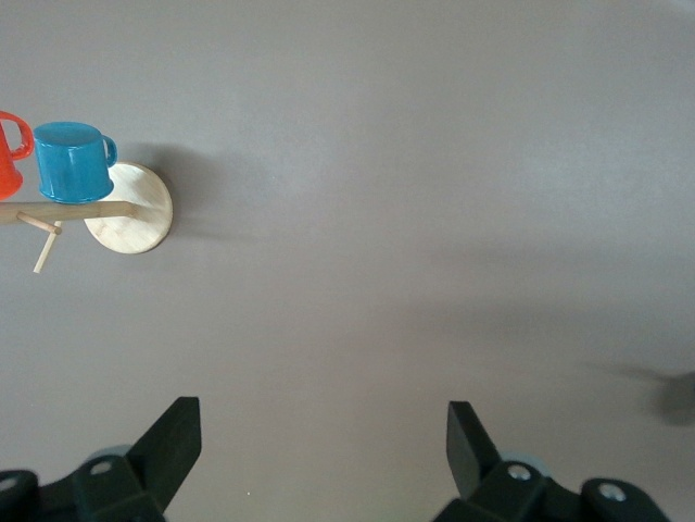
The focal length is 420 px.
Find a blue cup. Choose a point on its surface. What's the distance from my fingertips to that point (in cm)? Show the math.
Where the fingertips would meet: pixel (324, 425), depth ≈ 16.4 cm
Blue cup: pixel (73, 158), depth ≈ 44.5 cm
Forward = object depth - fingertip depth = 44.5 - 16.4 = 28.1 cm
Right of the fingertips ≈ -28.6 cm
Down from the fingertips ≈ -17.7 cm
Total distance = √(forward² + right² + down²) = √(28.1² + (-28.6)² + (-17.7)²) = 43.8 cm
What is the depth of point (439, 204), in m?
0.59
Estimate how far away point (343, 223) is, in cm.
59.5
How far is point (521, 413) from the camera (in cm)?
62.7
